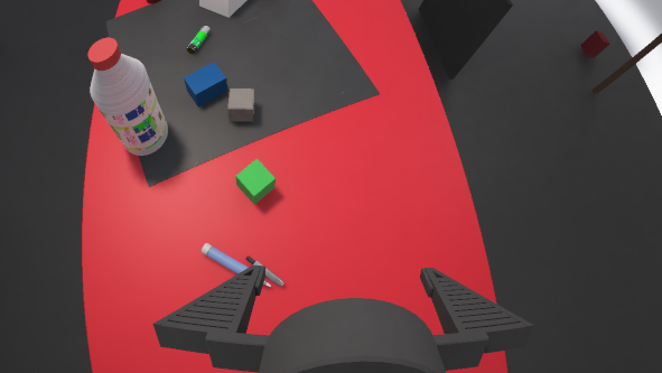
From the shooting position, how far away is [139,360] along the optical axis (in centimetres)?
30.7

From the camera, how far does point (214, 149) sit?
40.8cm

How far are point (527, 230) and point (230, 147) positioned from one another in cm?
168.4

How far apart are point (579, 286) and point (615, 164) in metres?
1.152

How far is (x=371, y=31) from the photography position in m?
0.536

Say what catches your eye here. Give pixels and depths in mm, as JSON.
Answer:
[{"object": "battery", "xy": [198, 39], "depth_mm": 445}, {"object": "plug", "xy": [269, 272], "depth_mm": 365}, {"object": "marker", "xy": [225, 260], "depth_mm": 356}, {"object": "block", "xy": [255, 182], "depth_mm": 373}, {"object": "bottle", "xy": [127, 99], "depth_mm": 284}]

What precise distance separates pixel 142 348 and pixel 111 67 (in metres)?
0.295

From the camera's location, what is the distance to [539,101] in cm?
197.9

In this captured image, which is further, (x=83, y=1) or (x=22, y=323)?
(x=83, y=1)

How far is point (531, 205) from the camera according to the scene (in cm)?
166.1

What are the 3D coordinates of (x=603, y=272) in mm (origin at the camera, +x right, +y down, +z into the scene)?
(1713, 547, 1636)

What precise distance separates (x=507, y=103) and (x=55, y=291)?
2561 millimetres

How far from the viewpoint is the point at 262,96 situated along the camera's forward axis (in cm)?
44.8

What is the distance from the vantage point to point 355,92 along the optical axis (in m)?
0.482

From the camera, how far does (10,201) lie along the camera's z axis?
109.7 centimetres

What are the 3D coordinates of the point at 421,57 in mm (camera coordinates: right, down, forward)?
(154, -218, 539)

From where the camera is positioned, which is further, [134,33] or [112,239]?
[134,33]
